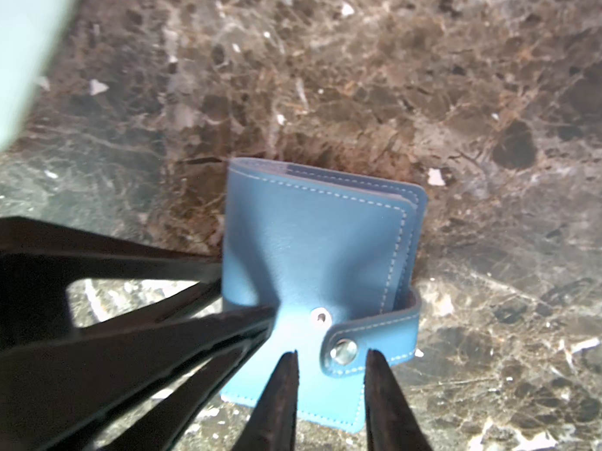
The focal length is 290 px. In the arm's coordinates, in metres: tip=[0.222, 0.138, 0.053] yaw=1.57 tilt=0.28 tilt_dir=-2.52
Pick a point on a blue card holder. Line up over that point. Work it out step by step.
Blue card holder: pixel (322, 231)
Going straight down, the gripper lands at: (329, 350)
Error right in the image ≈ -0.006 m
Error up in the image ≈ 0.036 m
Image right, in the arm's axes = (cos(yaw), sin(yaw)) = (cos(1.57), sin(1.57)) = (0.001, 1.000)
Image up, in the arm's axes = (-sin(yaw), cos(yaw)) = (-1.000, 0.001)
Move = error right × image right + error up × image up = -0.006 × (0.001, 1.000) + 0.036 × (-1.000, 0.001) = (-0.036, -0.006) m
Goal = tip + move = (0.222, 0.138) + (-0.036, -0.006) = (0.186, 0.132) m
Length of the move = √((-0.036)² + (-0.006)²) = 0.036 m
Lined up already (within 0.02 m)? 0.036 ≥ 0.02, so no
